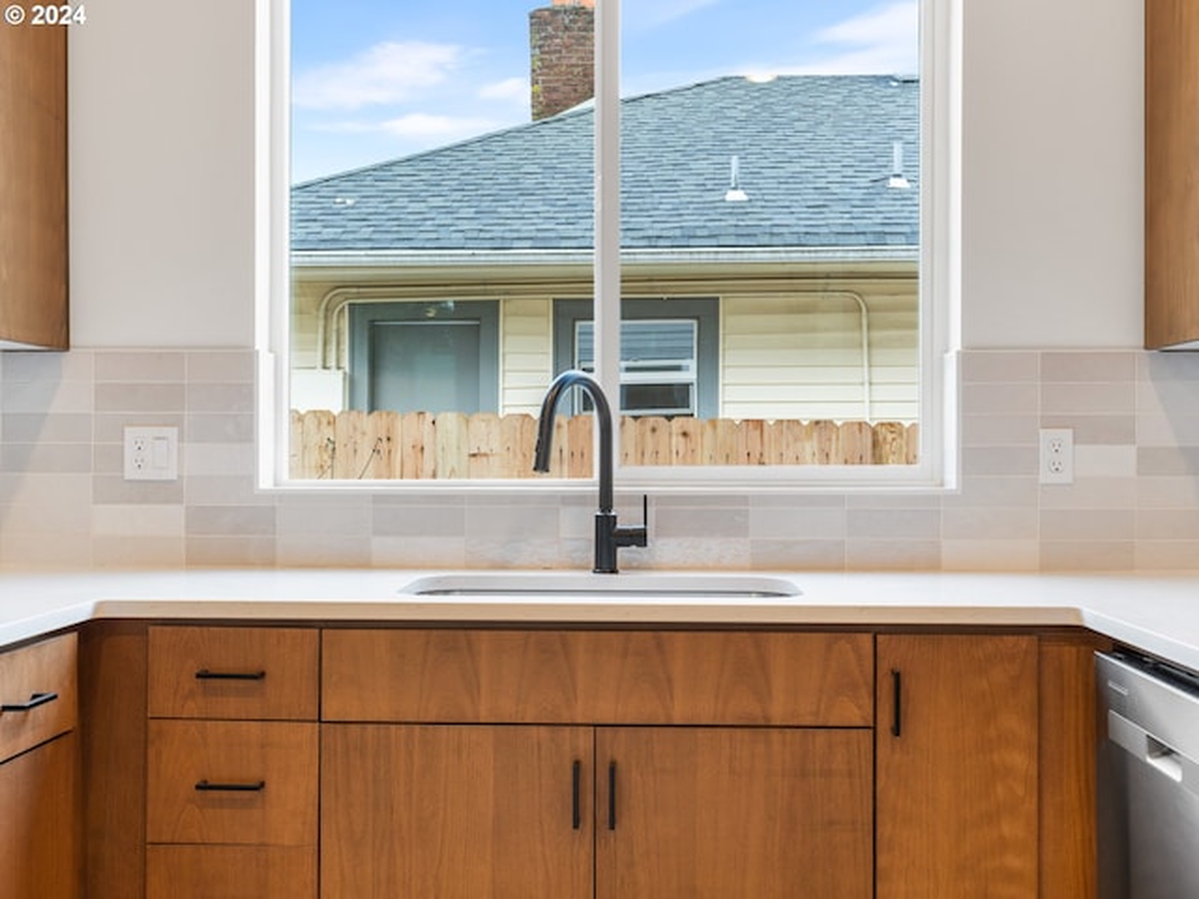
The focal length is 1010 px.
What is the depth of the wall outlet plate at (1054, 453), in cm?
206.4
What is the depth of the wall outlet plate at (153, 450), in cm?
213.1
